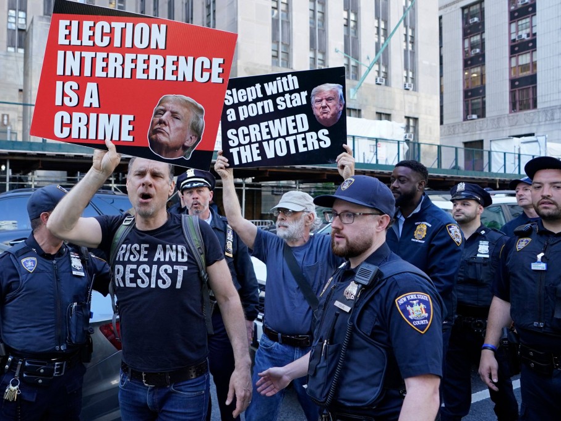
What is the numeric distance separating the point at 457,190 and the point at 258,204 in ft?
53.4

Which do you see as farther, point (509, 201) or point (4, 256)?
point (509, 201)

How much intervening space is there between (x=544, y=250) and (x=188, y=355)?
2.23 metres

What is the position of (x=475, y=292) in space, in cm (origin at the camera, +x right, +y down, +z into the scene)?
(182, 76, 481)

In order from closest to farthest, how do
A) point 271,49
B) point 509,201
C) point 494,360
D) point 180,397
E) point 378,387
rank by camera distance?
point 378,387 < point 180,397 < point 494,360 < point 509,201 < point 271,49

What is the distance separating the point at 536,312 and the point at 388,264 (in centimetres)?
146

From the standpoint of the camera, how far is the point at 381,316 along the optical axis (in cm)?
207

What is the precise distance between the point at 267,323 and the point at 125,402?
1.26 m

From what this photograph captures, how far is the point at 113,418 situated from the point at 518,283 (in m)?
2.76

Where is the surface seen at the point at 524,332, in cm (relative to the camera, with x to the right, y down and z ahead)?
(151, 76, 319)

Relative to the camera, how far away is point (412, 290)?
6.76 feet

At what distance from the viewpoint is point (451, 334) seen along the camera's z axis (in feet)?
15.3

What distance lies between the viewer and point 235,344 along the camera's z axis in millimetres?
2903

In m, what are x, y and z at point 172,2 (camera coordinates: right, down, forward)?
(-7.20, -13.90, 34.72)

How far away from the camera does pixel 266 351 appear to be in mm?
3732

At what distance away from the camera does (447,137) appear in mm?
56649

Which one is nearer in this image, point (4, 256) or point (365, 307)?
point (365, 307)

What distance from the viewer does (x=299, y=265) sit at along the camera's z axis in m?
3.73

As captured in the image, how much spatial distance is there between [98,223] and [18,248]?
0.57 meters

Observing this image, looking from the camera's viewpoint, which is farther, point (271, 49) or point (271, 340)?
point (271, 49)

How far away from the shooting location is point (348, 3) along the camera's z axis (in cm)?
3340

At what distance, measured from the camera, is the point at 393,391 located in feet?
6.74

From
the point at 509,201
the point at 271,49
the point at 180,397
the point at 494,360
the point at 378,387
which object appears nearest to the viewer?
the point at 378,387
